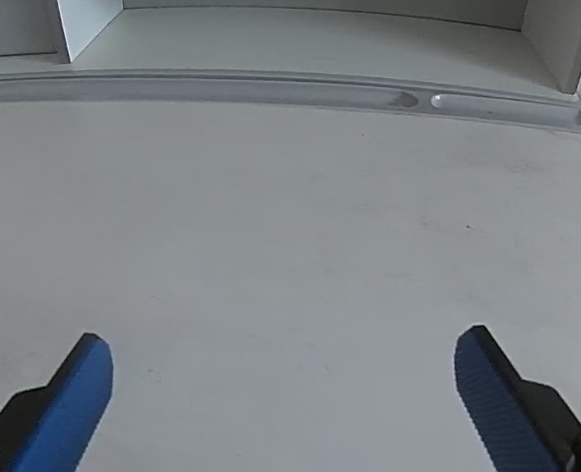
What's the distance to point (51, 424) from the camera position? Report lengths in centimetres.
8

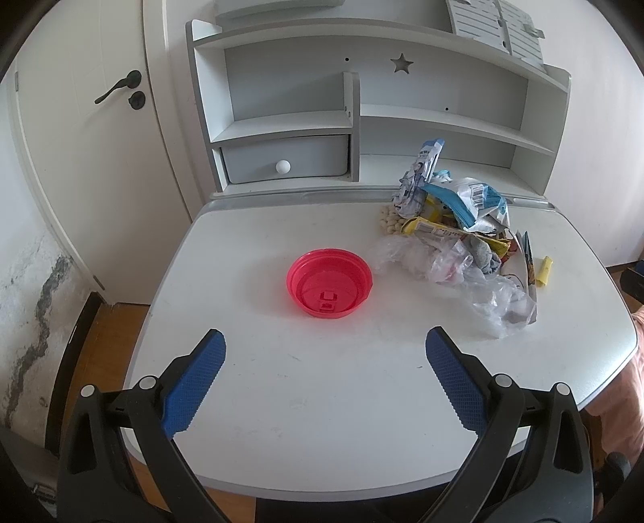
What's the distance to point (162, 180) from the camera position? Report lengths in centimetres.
57

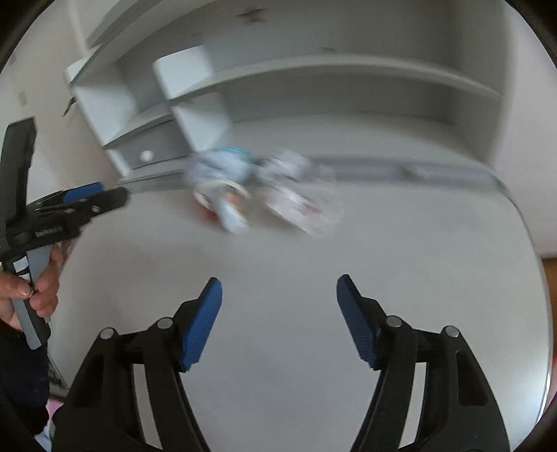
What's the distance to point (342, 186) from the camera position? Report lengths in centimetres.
24

